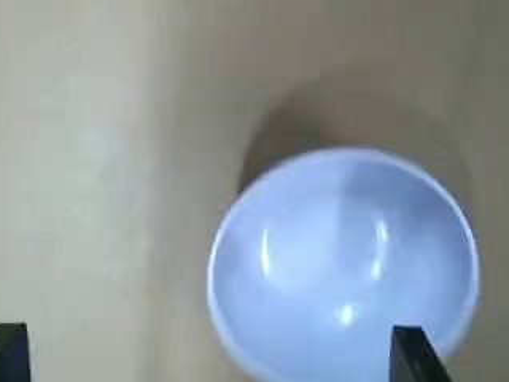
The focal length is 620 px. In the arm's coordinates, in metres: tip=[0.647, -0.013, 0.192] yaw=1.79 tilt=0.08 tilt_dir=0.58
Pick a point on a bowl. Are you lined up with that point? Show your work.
Bowl: pixel (344, 247)
Spot straight below the gripper: (226, 156)
Offset right in the image ≈ 0.066 m
Offset up in the image ≈ -0.053 m
Image right, in the arm's axes = (cos(yaw), sin(yaw)) = (cos(1.79), sin(1.79)) = (-0.217, 0.976)
Image up, in the arm's axes = (-sin(yaw), cos(yaw)) = (-0.976, -0.217)
Move = offset right · image right + offset up · image up = 0.066 · (-0.217, 0.976) + (-0.053) · (-0.976, -0.217) = (0.037, 0.076) m
New position = tip + move = (0.647, -0.013) + (0.037, 0.076) = (0.684, 0.063) m
Distance to move = √(0.037² + 0.076²) = 0.085 m
Lined up (within 0.02 m)? 0.085 ≥ 0.02, so no
